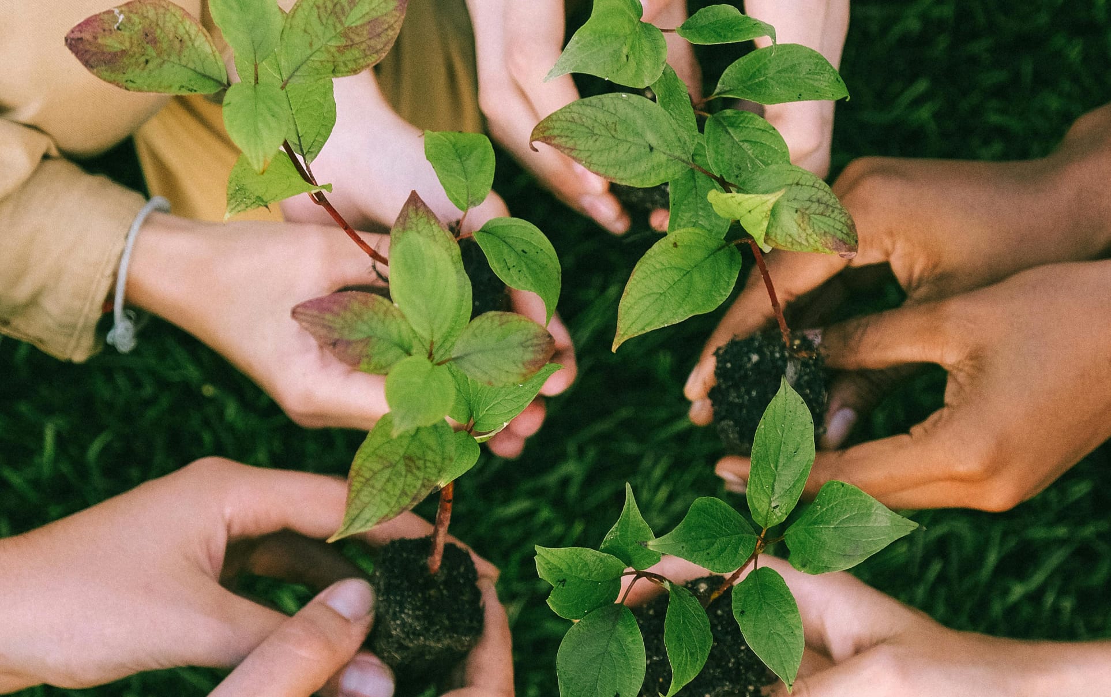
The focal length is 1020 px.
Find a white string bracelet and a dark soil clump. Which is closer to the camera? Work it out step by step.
White string bracelet: pixel (119, 314), depth ~ 44.2 cm
Dark soil clump: pixel (762, 381), depth ~ 39.4 cm
Compare the depths: 39.4 < 44.2
Answer: dark soil clump
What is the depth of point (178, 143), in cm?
49.2
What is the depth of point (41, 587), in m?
0.383
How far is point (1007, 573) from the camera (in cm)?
49.5
